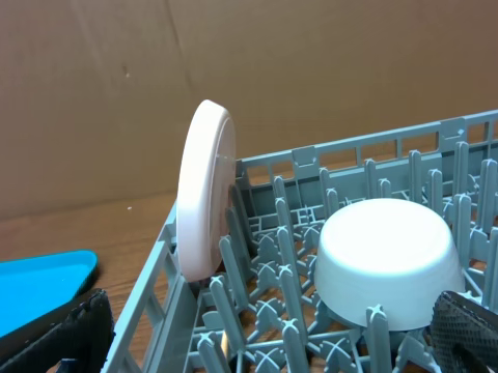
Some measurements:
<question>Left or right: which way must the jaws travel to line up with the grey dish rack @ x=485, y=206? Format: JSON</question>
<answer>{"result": "right"}</answer>
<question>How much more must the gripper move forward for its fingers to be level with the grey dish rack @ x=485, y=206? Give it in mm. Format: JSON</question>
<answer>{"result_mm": 249}</answer>
